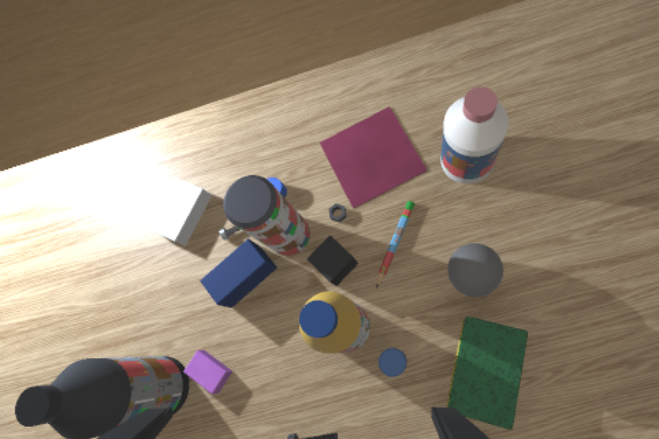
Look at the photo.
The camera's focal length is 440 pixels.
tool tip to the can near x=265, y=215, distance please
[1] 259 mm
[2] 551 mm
1
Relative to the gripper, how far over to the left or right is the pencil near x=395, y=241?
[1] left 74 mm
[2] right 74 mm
2
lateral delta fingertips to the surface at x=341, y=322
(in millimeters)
Right 12 mm
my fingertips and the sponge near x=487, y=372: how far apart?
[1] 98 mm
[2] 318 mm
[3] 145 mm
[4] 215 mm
2
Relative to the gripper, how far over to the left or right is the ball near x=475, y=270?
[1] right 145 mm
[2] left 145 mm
1
